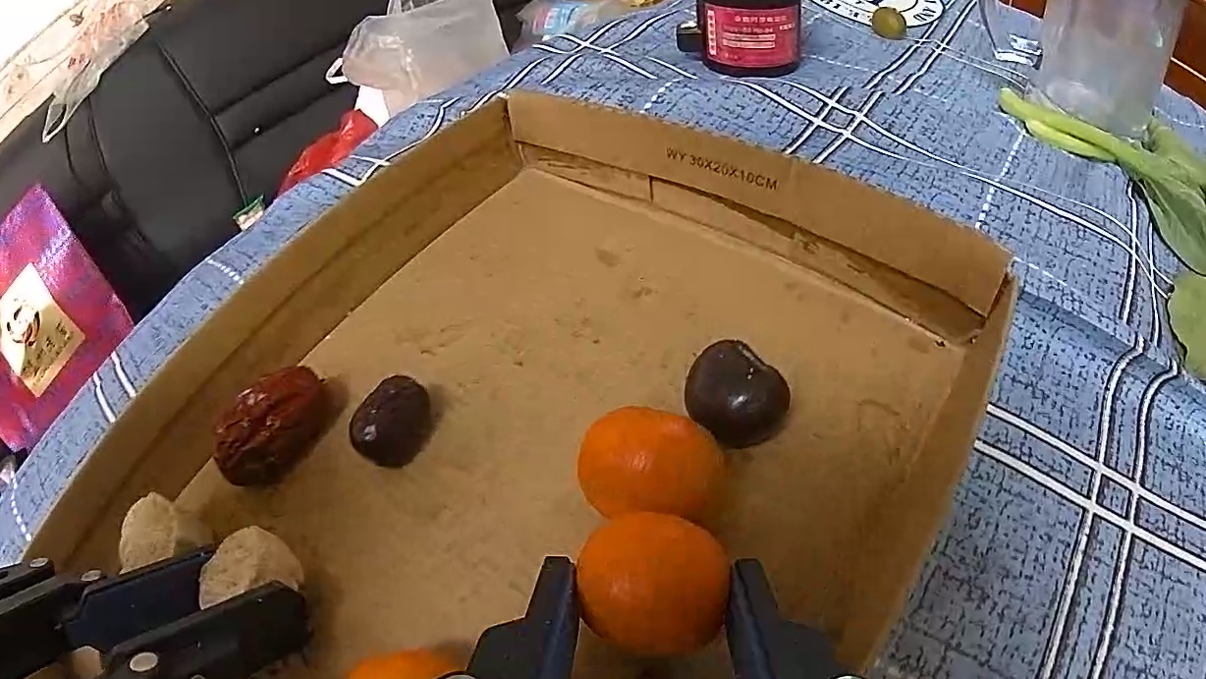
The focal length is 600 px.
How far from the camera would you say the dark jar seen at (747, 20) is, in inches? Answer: 10.1 in.
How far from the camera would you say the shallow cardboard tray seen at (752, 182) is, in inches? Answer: 7.2 in.
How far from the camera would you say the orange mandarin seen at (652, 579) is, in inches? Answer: 4.2 in.
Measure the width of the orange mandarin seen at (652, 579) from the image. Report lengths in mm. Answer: 28 mm.
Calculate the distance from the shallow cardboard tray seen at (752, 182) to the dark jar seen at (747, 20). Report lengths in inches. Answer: 5.9 in.
